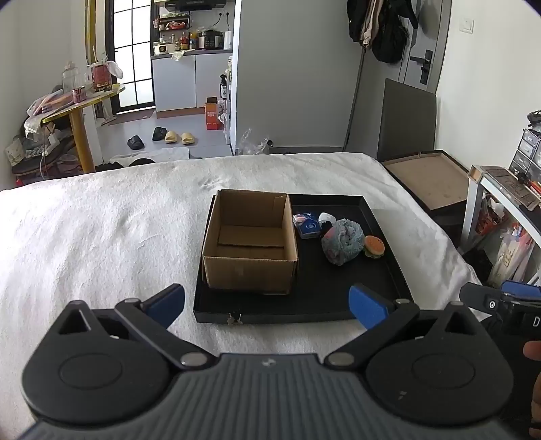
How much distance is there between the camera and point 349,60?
1335 millimetres

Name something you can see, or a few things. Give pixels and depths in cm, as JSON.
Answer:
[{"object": "kitchenette", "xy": [192, 44], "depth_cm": 204.1}, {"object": "grey partition wall", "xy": [294, 74], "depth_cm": 136.6}, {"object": "glazed door", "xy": [134, 50], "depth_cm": 200.7}, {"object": "entrance door", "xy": [426, 57], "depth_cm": 82.6}, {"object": "cluttered yellow side table", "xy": [80, 105], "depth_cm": 65.2}, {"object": "bed", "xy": [118, 230], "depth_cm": 50.2}]

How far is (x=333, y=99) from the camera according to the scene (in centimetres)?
152.1

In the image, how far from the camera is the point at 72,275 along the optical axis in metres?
0.39

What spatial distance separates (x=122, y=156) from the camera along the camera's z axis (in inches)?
62.12

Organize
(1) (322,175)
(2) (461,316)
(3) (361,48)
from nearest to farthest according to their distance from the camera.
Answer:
(2) (461,316), (1) (322,175), (3) (361,48)

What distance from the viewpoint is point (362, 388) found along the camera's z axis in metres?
0.05

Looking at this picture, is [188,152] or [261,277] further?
[188,152]

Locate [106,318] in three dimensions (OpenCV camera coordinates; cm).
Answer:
(-6.2, 3.5, 7.7)

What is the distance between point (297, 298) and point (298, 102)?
144.4cm

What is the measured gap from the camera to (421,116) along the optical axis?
0.86 meters

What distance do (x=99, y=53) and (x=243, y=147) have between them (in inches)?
89.63

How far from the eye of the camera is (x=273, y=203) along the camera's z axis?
0.48 metres

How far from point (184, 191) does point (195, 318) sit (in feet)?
1.23

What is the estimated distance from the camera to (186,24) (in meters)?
1.92

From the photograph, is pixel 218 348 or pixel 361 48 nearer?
pixel 218 348

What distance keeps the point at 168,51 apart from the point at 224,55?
565 mm

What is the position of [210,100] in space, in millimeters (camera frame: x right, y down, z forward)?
(-486, -1048, 1886)
